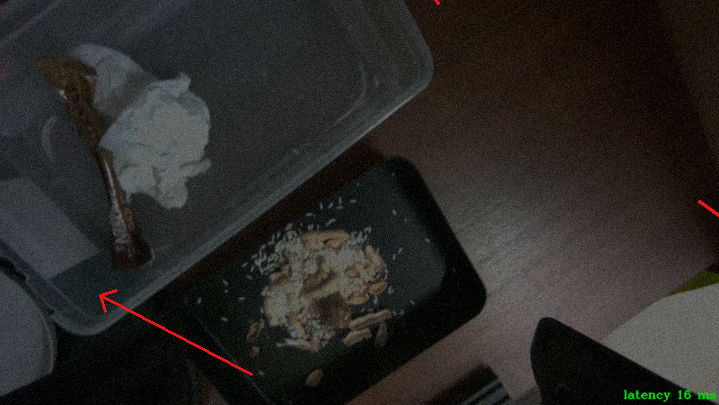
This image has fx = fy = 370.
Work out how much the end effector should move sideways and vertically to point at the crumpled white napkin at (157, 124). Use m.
The offset is 0.153 m to the left and 0.009 m up.
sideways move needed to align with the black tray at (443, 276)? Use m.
Estimate: 0.093 m to the right.
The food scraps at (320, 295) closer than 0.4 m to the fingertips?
yes
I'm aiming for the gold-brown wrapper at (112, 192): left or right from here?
The answer is left.
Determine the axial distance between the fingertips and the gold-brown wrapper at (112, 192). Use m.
About 0.193 m, forward only.
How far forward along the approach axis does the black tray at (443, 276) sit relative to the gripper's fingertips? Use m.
Approximately 0.258 m.
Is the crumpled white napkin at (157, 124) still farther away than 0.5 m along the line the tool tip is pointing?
no
